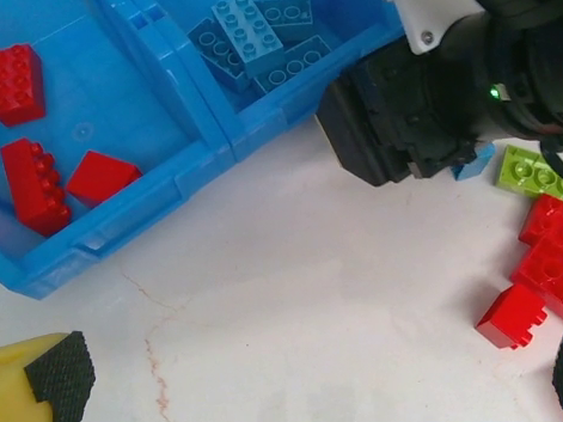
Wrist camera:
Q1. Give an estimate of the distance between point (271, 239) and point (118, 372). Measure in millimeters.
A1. approx. 127 millimeters

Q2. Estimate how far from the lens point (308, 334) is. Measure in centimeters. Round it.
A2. approx. 31 centimeters

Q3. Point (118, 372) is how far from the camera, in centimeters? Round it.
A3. approx. 31 centimeters

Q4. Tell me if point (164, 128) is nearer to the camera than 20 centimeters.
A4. no

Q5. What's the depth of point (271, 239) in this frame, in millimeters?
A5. approx. 330 millimeters

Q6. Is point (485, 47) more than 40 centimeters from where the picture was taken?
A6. no

